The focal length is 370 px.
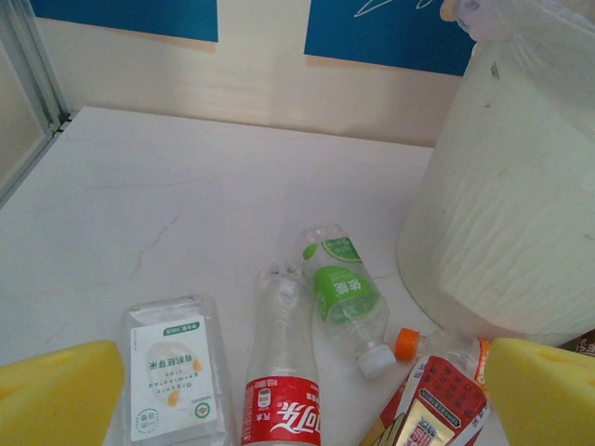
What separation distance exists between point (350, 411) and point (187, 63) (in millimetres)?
508

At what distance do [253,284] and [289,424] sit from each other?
0.17 m

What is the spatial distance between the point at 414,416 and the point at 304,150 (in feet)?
1.36

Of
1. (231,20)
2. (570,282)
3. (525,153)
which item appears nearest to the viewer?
(525,153)

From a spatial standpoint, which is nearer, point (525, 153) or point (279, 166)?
point (525, 153)

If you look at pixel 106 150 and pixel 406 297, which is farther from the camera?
pixel 106 150

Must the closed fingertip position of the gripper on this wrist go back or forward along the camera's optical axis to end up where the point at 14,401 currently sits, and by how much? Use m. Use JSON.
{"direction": "back", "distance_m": 0.030}

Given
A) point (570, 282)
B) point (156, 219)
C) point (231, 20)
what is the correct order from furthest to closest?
point (231, 20) → point (156, 219) → point (570, 282)

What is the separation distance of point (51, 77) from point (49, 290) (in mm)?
366

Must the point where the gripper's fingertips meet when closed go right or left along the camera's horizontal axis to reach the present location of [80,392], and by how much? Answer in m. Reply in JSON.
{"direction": "left", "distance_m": 0.049}

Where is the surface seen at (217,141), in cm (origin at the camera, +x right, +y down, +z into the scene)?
(-12.7, -12.6, 57.1)

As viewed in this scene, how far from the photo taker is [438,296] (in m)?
0.38

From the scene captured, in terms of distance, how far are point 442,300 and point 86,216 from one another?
16.57 inches

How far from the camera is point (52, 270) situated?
387 millimetres

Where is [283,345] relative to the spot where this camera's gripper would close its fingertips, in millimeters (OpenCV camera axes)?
(-15, 73, 226)

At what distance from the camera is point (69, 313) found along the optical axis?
1.176 ft

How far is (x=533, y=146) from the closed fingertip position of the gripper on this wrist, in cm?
22.4

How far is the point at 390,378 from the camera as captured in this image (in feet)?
1.16

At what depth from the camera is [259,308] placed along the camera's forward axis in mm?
366

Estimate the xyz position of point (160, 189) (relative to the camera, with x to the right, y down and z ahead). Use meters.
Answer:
(-0.184, -0.045, 0.488)

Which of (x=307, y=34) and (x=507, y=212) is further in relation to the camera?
(x=307, y=34)

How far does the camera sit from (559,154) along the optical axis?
22.4cm

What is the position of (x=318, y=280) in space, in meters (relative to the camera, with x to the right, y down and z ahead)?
(0.020, 0.058, 0.369)

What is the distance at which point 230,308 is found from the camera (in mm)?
384

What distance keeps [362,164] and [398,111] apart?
0.367ft

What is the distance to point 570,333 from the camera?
12.86 inches

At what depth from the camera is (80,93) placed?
57.9cm
